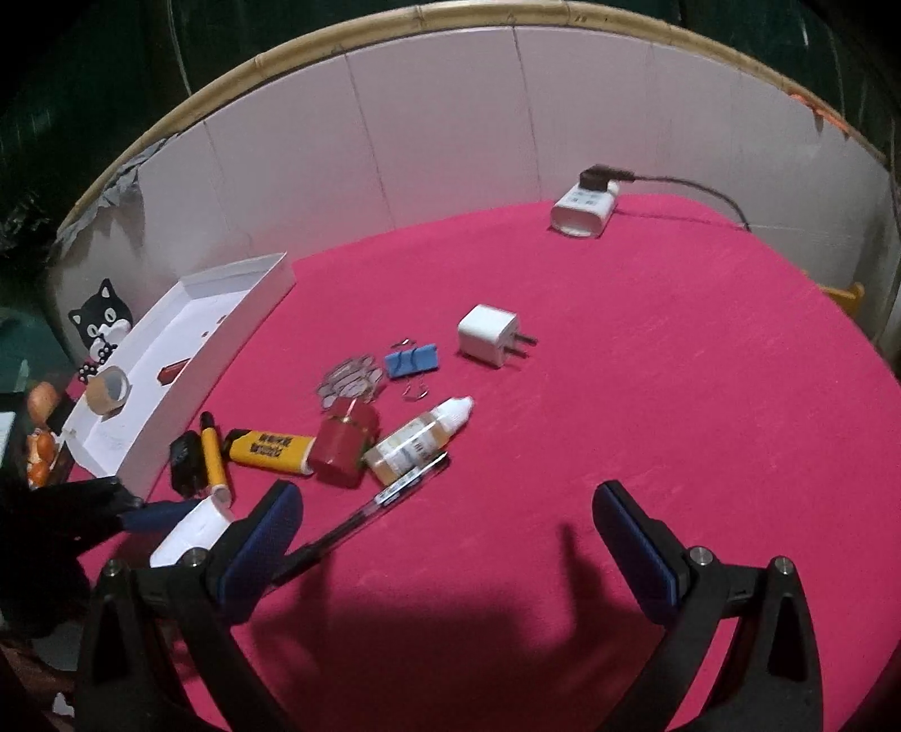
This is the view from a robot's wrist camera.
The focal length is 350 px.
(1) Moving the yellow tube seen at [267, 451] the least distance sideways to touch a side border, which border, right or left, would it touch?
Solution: left
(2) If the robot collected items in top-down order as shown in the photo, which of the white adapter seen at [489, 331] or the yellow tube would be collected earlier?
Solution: the white adapter
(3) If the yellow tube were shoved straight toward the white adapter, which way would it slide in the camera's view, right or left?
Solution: right
